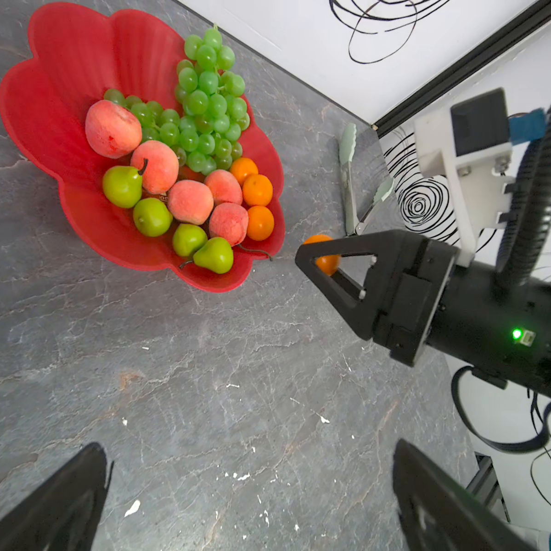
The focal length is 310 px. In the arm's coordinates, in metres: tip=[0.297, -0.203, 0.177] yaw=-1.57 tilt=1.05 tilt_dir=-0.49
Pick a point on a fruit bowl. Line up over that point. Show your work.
Fruit bowl: at (96, 52)
Where the gripper would land: (96, 434)
Error right in the image ≈ -0.060 m
Error up in the image ≈ 0.281 m
Image right, in the arm's axes = (cos(yaw), sin(yaw)) = (cos(-1.57), sin(-1.57)) = (0.001, -1.000)
Image up, in the arm's axes = (-sin(yaw), cos(yaw)) = (1.000, 0.001)
Move = error right × image right + error up × image up = -0.060 × (0.001, -1.000) + 0.281 × (1.000, 0.001) = (0.281, 0.060) m
Goal = tip + move = (0.297, -0.203) + (0.281, 0.060) = (0.578, -0.143) m
Length of the move = √(0.281² + 0.060²) = 0.287 m
Lined up before moving (within 0.02 m)? 0.287 ≥ 0.02, so no
